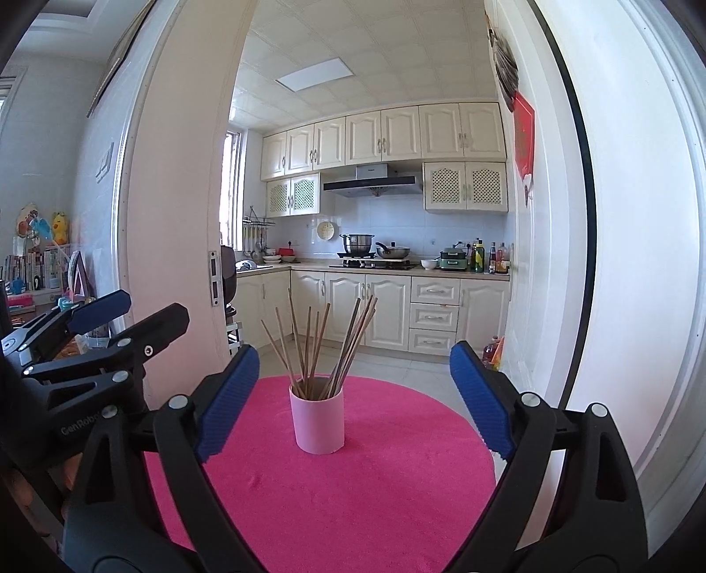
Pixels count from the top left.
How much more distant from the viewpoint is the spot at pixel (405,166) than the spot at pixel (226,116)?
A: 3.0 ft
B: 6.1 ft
B
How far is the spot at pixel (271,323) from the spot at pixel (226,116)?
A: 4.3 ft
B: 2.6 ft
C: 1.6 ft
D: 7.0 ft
D
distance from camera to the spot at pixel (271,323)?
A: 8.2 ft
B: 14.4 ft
A
